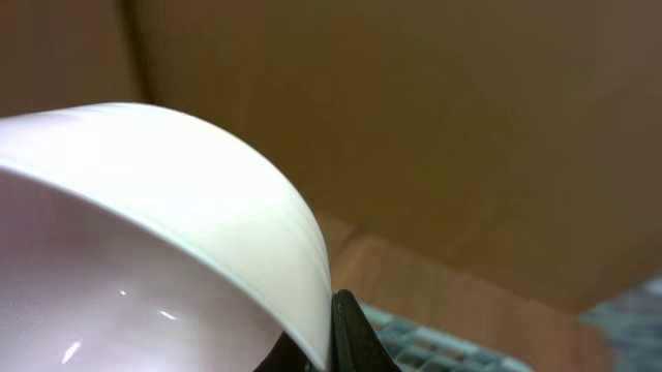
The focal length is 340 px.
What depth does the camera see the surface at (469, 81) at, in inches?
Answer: 13.8 in or so.
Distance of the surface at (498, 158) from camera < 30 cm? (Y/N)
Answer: N
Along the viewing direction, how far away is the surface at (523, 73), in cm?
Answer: Roughly 32.8 cm.
